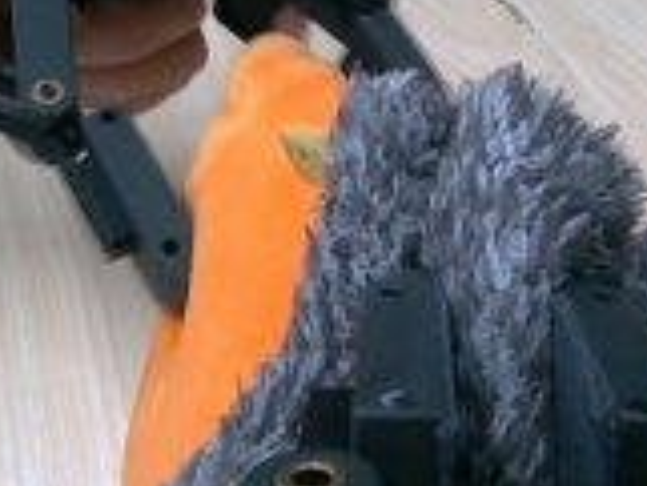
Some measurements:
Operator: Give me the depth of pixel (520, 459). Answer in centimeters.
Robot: about 8.5 cm
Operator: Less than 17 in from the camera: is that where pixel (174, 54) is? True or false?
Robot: true
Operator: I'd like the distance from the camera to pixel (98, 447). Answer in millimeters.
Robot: about 252 mm
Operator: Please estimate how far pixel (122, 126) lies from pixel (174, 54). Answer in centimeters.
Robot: about 7.3 cm
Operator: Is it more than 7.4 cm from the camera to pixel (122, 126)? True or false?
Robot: true
